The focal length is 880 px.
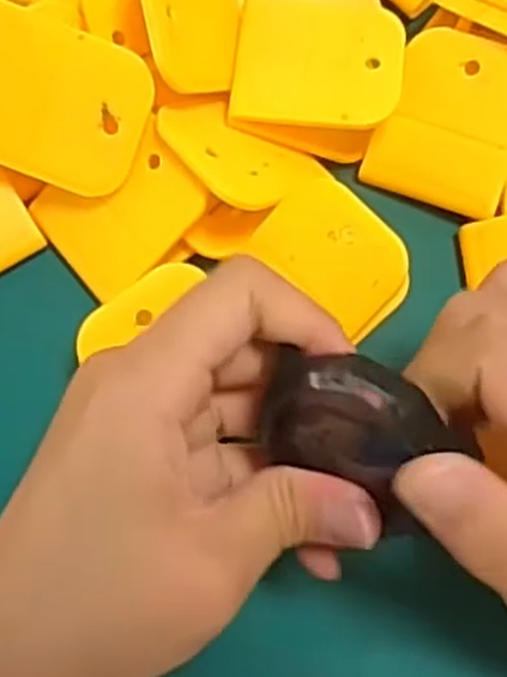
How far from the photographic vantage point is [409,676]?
0.850 feet

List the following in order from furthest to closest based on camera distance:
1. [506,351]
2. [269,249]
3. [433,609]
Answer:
1. [269,249]
2. [433,609]
3. [506,351]

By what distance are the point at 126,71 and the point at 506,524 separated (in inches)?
6.94

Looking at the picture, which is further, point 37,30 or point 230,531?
point 37,30

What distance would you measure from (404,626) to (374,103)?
0.536 feet

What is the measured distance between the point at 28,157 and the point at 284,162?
0.08m

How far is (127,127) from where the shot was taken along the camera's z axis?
27.9 cm

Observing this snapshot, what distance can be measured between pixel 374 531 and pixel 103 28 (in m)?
0.18

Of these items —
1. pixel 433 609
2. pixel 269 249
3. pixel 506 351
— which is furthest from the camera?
pixel 269 249

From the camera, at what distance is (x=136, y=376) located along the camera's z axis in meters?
0.20

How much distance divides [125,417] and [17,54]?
0.14m

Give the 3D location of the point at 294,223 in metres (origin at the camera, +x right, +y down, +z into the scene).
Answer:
(0.013, -0.037, 0.282)

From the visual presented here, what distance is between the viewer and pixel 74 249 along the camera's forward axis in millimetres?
298

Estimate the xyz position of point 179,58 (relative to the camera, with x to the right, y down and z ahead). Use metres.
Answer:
(-0.023, -0.087, 0.275)

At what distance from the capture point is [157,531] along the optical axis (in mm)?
193

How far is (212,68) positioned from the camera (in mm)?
289

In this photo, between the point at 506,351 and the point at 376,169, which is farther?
the point at 376,169

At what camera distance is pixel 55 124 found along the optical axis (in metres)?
0.28

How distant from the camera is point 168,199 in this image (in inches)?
11.17

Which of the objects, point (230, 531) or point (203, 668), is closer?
point (230, 531)

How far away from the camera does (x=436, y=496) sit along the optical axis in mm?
186

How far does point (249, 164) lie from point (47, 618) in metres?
0.16

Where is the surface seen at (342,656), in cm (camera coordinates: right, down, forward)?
(2.6, 9.5, 26.1)
